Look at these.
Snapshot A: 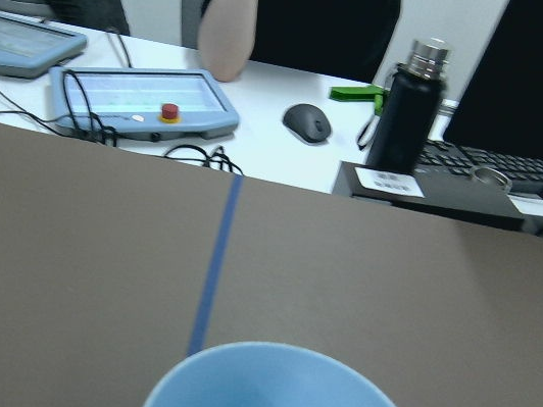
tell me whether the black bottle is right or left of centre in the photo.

right

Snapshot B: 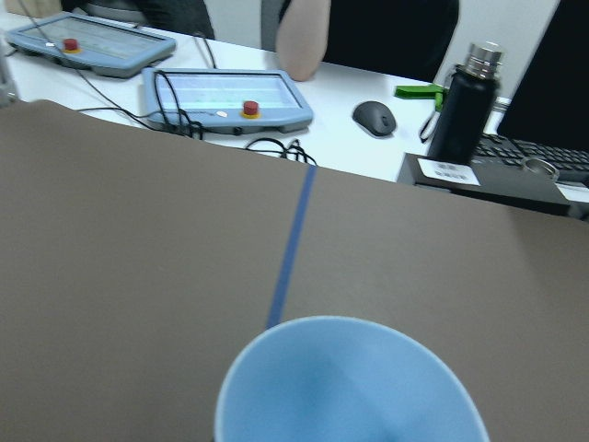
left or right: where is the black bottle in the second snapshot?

right

